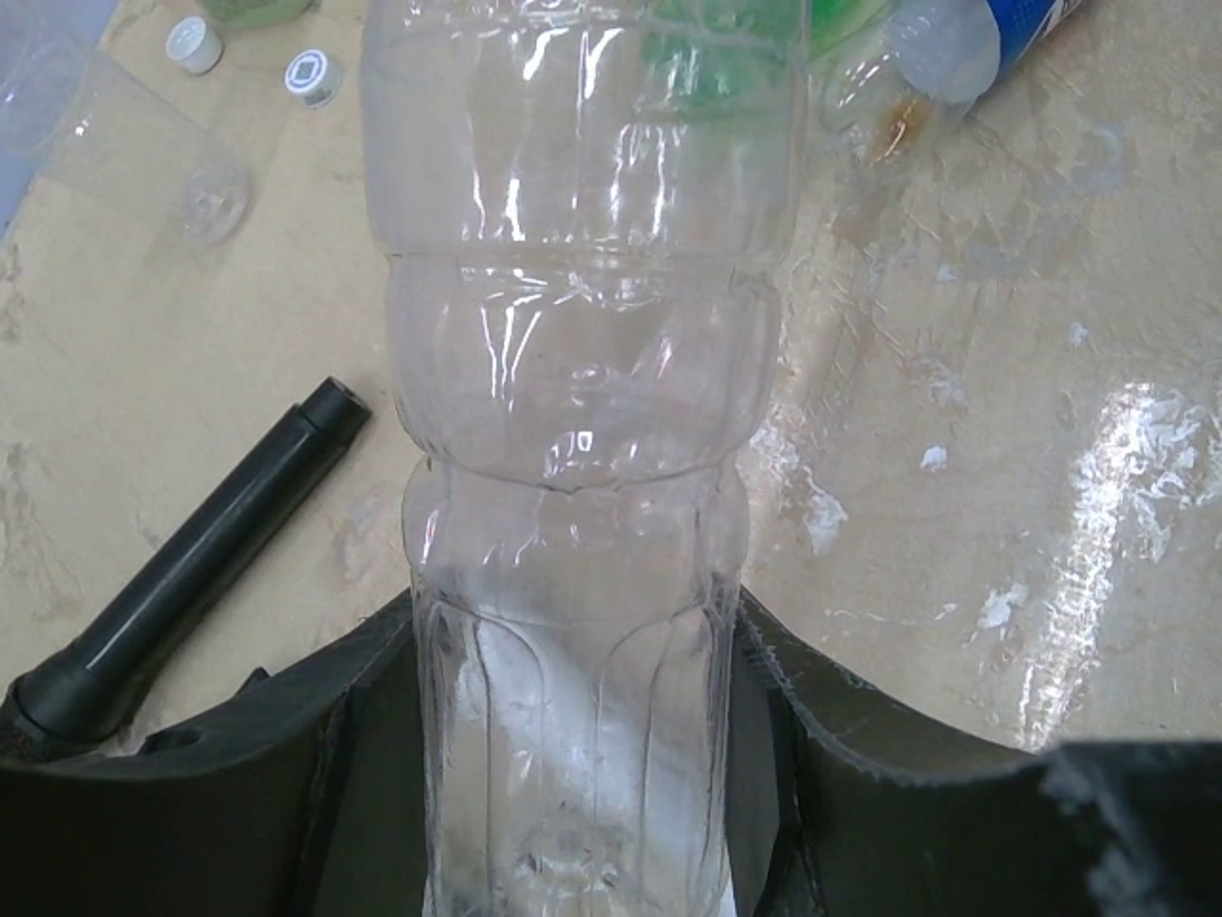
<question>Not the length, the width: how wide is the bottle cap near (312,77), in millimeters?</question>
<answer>That'd be about 31mm.</answer>
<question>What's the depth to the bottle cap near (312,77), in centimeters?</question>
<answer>42.0cm or so.</answer>
